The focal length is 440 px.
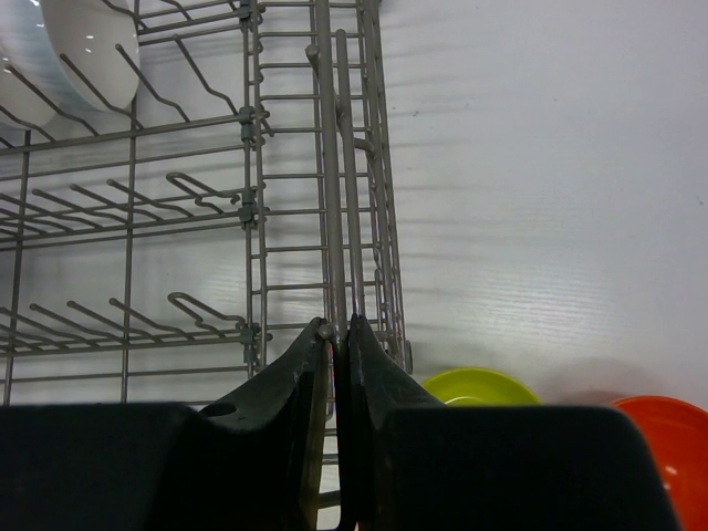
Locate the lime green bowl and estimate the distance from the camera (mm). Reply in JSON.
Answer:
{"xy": [481, 387], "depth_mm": 325}

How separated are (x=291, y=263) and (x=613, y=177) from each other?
0.270m

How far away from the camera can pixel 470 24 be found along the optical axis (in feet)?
1.267

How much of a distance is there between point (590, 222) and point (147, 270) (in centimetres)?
37.1

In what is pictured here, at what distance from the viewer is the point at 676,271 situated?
0.333 metres

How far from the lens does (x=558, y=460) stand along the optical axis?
0.102 feet

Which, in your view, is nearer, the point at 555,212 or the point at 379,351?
the point at 379,351

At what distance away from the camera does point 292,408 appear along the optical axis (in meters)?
0.075

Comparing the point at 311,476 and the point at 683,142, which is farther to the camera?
the point at 683,142

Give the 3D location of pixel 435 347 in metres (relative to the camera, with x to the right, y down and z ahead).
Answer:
(0.064, 0.064, 0.351)

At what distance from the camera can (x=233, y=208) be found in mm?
369

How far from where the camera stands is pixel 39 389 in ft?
1.258

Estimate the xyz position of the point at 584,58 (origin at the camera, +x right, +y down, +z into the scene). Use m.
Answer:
(0.194, -0.179, 0.367)

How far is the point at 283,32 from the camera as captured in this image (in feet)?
1.239

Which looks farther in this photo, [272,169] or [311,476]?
[272,169]

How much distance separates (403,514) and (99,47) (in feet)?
1.380

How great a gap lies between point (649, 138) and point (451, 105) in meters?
0.162

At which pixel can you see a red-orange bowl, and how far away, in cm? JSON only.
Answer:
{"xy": [669, 425], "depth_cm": 28.7}

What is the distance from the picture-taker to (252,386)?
8.7 cm
